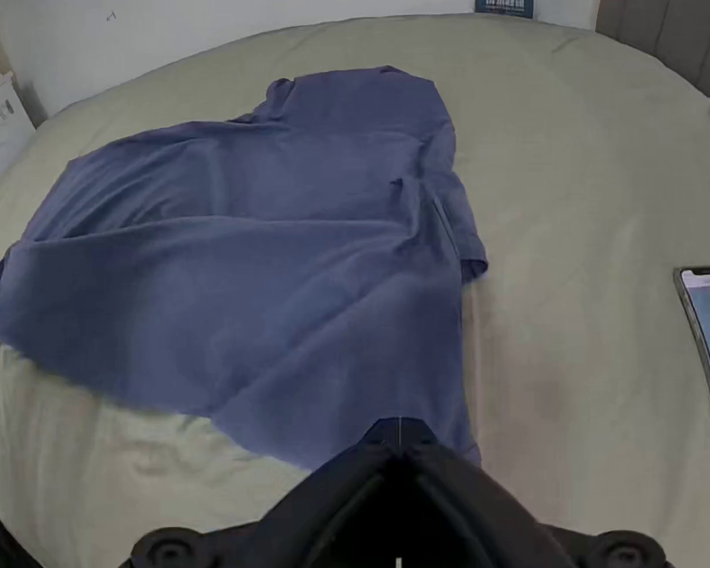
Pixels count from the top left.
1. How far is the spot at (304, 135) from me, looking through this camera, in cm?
29.9
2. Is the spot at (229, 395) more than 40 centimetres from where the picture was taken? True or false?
False.
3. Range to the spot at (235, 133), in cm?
32.2
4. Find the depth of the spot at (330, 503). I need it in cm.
6.4
